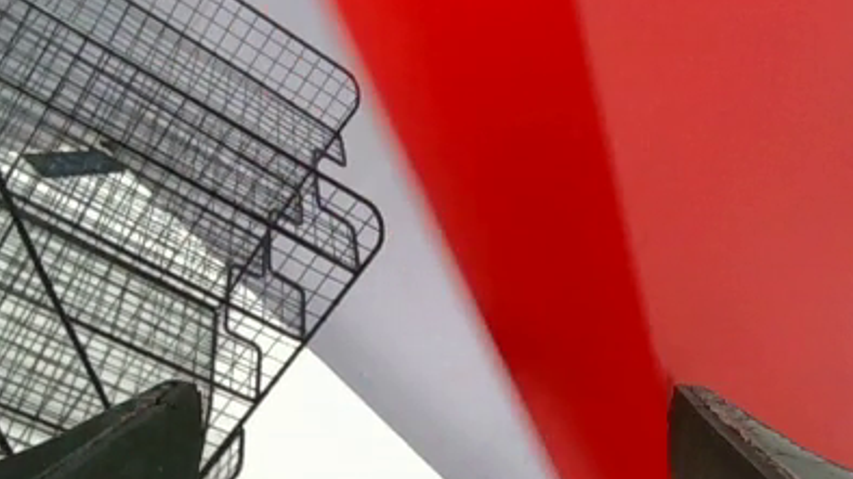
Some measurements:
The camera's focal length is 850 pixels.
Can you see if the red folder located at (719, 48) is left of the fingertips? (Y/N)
N
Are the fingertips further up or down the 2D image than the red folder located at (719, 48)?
down
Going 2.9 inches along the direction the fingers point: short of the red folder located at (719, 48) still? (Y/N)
N
